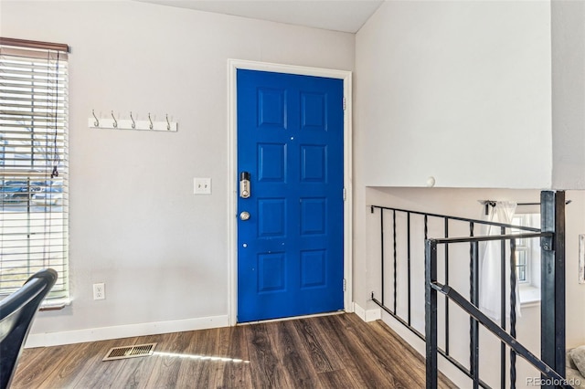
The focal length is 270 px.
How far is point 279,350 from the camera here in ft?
6.07

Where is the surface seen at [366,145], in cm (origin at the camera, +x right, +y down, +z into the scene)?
(62, -41, 226)

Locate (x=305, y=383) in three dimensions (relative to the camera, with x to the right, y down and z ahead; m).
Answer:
(0.08, 1.08, 1.54)

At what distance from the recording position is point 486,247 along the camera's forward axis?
2.72 meters

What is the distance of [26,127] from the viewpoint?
1.86m

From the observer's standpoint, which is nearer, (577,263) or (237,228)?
(237,228)

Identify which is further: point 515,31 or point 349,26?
point 349,26

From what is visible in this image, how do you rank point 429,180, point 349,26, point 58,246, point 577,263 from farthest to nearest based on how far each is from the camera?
point 577,263
point 349,26
point 58,246
point 429,180

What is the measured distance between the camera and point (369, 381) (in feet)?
5.11

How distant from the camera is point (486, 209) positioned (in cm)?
264

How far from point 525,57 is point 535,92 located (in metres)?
0.15

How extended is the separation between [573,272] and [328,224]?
270 centimetres

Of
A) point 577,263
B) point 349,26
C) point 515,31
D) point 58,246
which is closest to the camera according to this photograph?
point 515,31

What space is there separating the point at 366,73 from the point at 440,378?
2.21 metres

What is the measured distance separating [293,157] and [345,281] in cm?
120

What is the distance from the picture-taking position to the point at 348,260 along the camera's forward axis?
2414 mm

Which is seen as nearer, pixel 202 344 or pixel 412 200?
pixel 202 344

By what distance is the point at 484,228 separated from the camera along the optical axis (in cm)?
259

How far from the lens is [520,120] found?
3.48ft

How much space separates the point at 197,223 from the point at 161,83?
1108 mm

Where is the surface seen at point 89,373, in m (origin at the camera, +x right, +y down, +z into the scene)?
(-1.22, 1.08, 1.62)

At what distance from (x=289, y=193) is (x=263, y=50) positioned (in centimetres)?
120

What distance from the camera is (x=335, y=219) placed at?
2.39 meters
